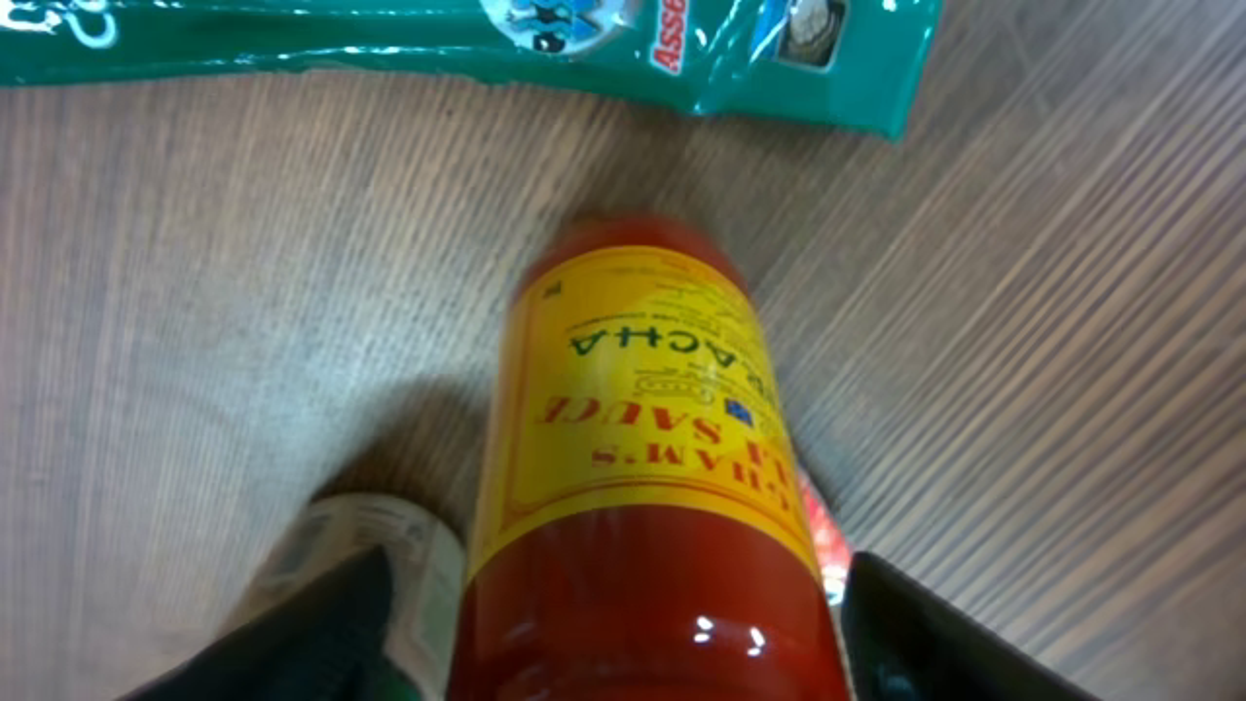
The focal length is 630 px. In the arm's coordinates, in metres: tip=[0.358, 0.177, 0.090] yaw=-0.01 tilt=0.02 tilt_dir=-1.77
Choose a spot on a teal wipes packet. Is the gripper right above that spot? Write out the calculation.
Teal wipes packet: pixel (814, 61)
Going straight down, the gripper lands at: (620, 315)
Error right in the picture ≈ 0.043 m
Error up in the picture ≈ 0.069 m
Picture right, in the arm's axes = (cos(yaw), sin(yaw)) = (cos(-0.01), sin(-0.01)) = (1.000, -0.010)
Picture up, in the arm's axes = (-sin(yaw), cos(yaw)) = (0.010, 1.000)
Move = error right × picture right + error up × picture up = 0.043 × (1.000, -0.010) + 0.069 × (0.010, 1.000) = (0.044, 0.069) m
New position = tip + move = (0.358, 0.177) + (0.044, 0.069) = (0.402, 0.246) m
Distance to move = √(0.044² + 0.069²) = 0.082 m
Lined up (within 0.02 m)? 0.082 ≥ 0.02, so no
